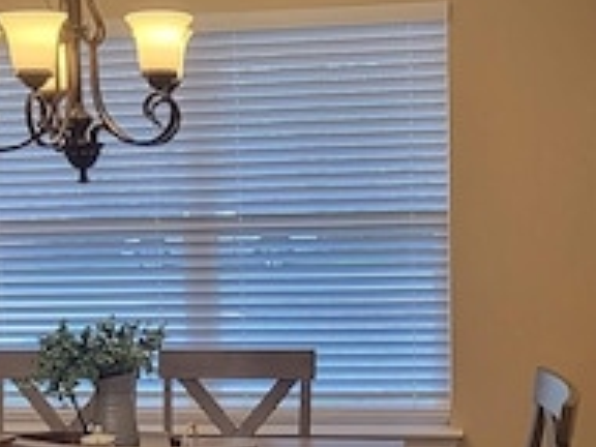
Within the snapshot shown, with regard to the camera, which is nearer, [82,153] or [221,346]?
[82,153]

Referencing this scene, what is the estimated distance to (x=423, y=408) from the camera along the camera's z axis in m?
3.81

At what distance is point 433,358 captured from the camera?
3804 millimetres

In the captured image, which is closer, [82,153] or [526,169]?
[82,153]

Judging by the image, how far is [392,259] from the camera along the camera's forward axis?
12.5ft

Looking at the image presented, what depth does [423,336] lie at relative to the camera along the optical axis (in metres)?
3.81

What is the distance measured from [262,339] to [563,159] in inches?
45.5

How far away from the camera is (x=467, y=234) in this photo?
12.3 ft

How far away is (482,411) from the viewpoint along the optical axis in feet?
12.3

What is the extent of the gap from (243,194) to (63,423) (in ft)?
3.27

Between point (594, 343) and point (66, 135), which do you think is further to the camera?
point (594, 343)

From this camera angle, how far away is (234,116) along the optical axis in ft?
12.5

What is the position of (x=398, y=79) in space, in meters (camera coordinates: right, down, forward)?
(0.32, -0.47, 3.76)

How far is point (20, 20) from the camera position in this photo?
242cm

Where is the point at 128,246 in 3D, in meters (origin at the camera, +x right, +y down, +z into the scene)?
(-0.59, 0.08, 3.91)

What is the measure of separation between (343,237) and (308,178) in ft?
0.75

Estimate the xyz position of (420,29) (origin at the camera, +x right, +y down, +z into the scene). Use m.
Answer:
(0.39, -0.62, 3.73)

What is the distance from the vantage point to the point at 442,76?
3733 millimetres

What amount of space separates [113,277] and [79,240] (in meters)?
0.18

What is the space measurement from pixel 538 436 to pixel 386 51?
1.59 m

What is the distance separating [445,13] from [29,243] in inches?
63.4
